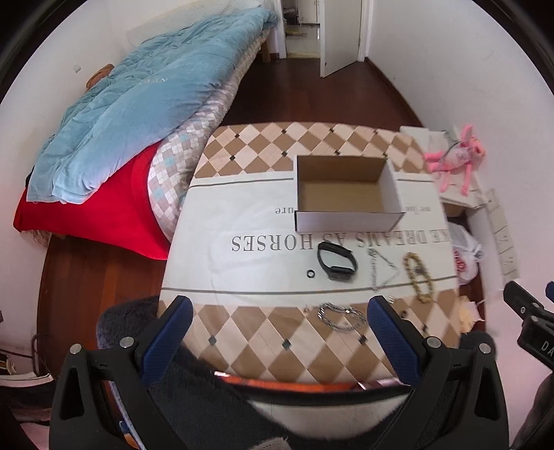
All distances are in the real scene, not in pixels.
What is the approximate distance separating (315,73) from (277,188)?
1765 millimetres

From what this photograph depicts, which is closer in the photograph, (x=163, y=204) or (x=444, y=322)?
(x=444, y=322)

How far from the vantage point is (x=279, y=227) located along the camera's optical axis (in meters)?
0.381

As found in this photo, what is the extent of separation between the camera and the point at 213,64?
513 mm

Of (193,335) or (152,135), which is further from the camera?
(152,135)

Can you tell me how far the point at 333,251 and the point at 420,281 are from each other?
17.5cm

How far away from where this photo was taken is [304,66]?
1572 mm

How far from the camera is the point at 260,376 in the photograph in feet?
0.909

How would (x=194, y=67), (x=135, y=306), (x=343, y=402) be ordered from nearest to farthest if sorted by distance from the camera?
(x=343, y=402) < (x=135, y=306) < (x=194, y=67)

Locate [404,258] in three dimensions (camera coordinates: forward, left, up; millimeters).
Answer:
(334, -226, -42)

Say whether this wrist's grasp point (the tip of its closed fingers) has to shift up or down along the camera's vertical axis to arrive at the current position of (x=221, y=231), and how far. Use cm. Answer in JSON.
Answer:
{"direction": "up", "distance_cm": 4.1}

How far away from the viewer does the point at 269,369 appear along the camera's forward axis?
0.281 meters

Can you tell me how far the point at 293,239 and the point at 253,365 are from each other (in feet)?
0.730

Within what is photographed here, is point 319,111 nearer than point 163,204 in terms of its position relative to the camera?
No

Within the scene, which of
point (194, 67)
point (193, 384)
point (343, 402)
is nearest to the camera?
point (193, 384)

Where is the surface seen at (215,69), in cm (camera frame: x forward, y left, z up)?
(51.8, 20.9, 54.5)

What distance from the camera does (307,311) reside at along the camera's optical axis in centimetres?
31.5

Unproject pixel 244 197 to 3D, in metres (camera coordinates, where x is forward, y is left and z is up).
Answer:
(0.415, 0.068, 0.075)

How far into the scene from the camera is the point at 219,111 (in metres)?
0.602

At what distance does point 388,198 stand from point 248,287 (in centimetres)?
29.5

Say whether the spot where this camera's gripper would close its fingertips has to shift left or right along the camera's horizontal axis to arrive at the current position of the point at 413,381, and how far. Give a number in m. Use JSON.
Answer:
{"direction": "right", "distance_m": 0.052}

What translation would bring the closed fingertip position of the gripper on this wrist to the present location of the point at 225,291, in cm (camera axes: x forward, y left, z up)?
(20.8, 8.9, -5.9)

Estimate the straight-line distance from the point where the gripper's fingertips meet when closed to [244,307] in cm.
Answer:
21.9

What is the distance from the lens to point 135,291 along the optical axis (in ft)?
2.607

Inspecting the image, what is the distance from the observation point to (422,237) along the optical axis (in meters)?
0.347

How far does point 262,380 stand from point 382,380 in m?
0.194

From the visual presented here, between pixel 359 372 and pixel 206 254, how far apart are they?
13.05 inches
